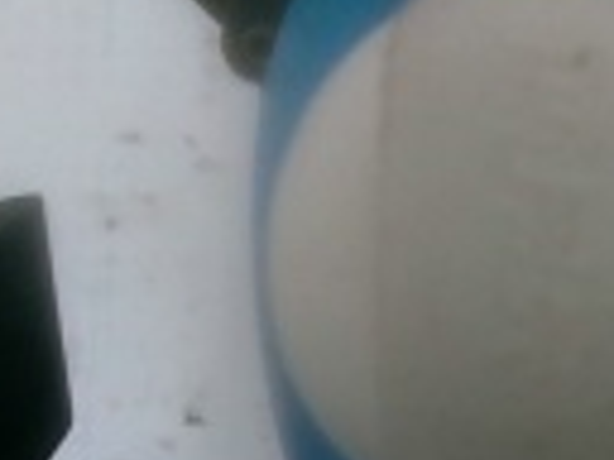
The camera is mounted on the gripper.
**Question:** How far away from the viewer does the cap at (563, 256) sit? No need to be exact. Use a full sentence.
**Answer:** As far as I can tell, the cap at (563, 256) is 5 cm from the camera.

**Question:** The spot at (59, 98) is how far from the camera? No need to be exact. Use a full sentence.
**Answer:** Along the camera's viewing axis, the spot at (59, 98) is 40 cm out.

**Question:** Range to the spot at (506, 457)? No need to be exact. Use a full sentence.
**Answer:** The estimated depth of the spot at (506, 457) from the camera is 5 cm.

